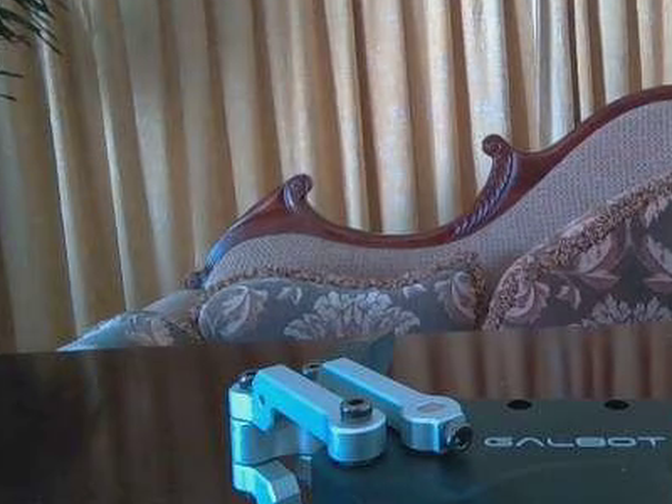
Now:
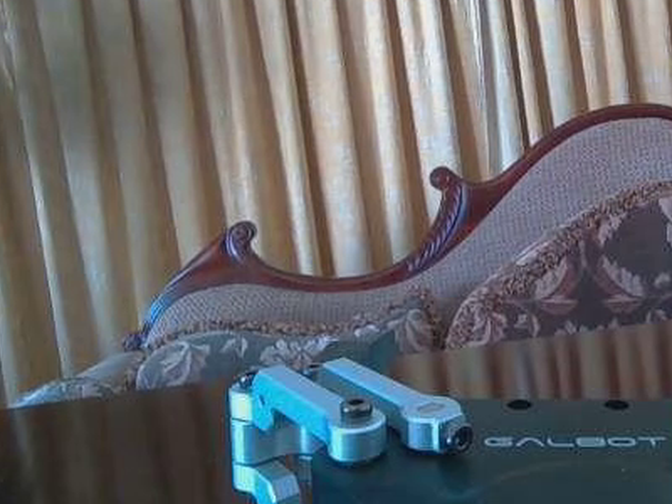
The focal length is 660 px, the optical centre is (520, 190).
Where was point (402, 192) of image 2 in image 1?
[452, 154]
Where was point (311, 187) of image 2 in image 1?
[364, 143]
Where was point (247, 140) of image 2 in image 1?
[306, 93]
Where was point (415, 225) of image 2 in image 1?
[464, 188]
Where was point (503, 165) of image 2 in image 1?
[553, 136]
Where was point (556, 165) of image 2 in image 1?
[607, 140]
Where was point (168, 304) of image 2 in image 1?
[228, 248]
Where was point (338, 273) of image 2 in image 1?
[387, 229]
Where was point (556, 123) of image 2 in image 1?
[609, 97]
